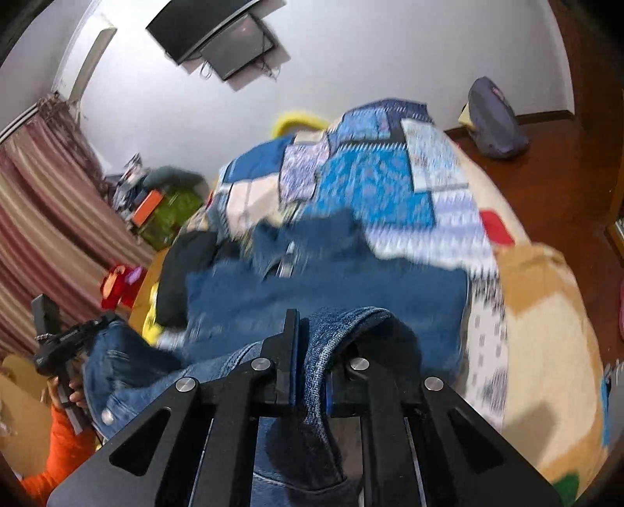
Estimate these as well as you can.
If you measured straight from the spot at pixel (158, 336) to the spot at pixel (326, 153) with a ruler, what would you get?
68.1 centimeters.
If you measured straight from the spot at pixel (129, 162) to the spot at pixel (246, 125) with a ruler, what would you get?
113.0 centimeters.
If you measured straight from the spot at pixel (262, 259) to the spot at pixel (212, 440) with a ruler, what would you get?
35.2 centimeters.
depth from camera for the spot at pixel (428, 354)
20.1 centimeters.
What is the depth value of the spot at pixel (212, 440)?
4.4 centimeters.
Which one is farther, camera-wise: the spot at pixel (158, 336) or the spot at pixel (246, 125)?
The spot at pixel (246, 125).
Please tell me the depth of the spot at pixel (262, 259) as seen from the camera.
39.0 centimeters.
